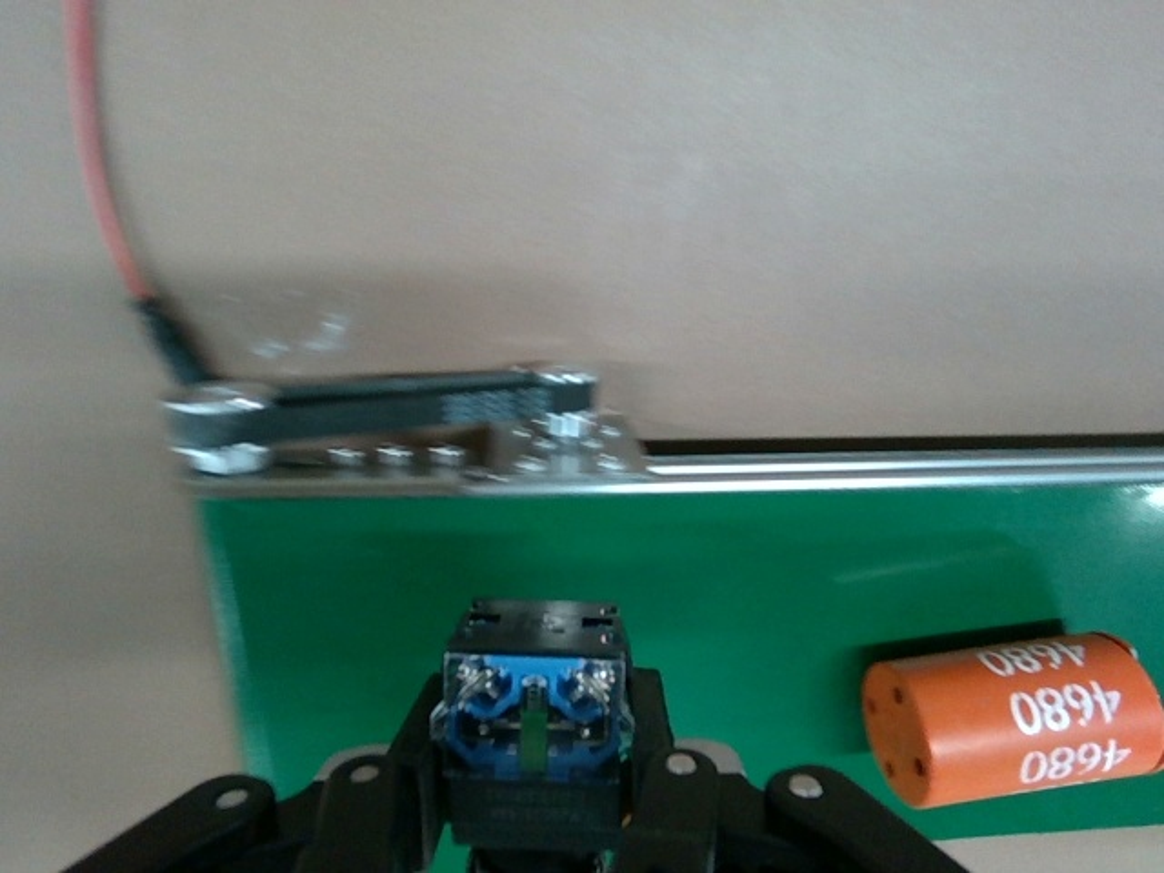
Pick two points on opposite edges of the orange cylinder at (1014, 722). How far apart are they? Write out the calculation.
Actual size ≈ 4.4 cm
Endpoints: (1003, 646), (1025, 789)
Size in the image = √((1025 - 1003)² + (789 - 646)²) = 145 px
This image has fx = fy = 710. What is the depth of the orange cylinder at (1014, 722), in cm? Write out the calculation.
Depth = focal length · actual size / size in the image = 710 · 4.4 / 145 = 21.5 cm
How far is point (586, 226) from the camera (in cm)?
25.1
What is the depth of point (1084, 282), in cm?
27.8
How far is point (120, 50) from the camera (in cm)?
21.9
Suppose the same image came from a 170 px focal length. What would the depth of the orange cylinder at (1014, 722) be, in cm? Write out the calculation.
Depth = focal length · actual size / size in the image = 170 · 4.4 / 145 = 5.2 cm
